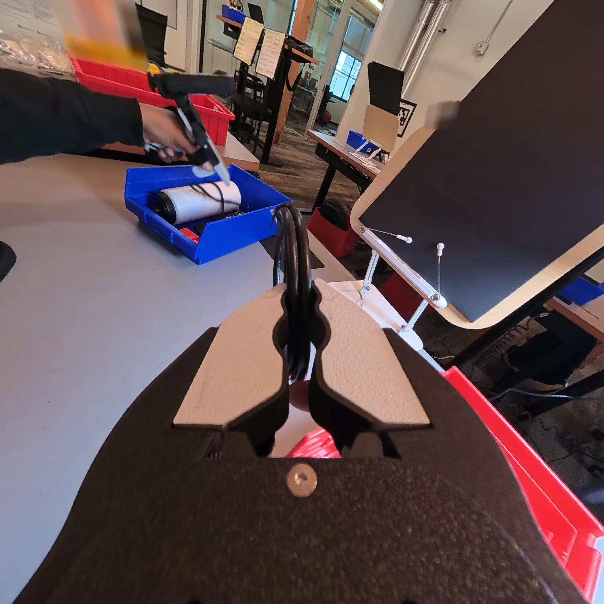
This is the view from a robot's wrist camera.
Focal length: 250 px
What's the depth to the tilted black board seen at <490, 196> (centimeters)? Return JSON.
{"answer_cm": 38.5}
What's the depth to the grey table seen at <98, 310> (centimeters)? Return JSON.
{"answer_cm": 36.7}
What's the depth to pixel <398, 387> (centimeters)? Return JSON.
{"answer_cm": 7.2}
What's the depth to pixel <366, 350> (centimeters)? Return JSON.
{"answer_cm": 8.5}
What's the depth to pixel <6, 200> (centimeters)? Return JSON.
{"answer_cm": 45.9}
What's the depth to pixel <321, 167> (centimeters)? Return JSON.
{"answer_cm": 436.8}
